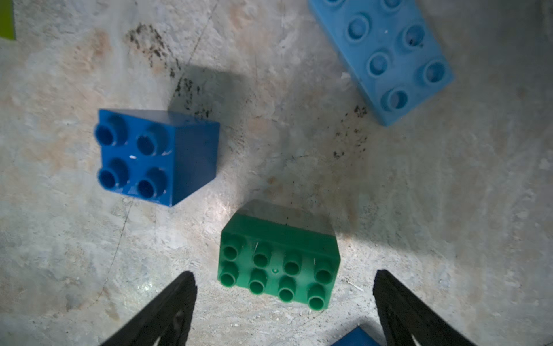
how far to strafe and how far to raise or lower to aim at the green block at pixel (277, 260)
Answer in a sentence.
You point straight at the green block at pixel (277, 260) after moving 0.003 meters left and 0.003 meters up.
Along the direction of approach, how far does the green block at pixel (277, 260) lie ahead of the tips? Answer in a sentence.
Looking down the gripper's axis, the fingertips are behind the green block at pixel (277, 260) by 0.009 meters.
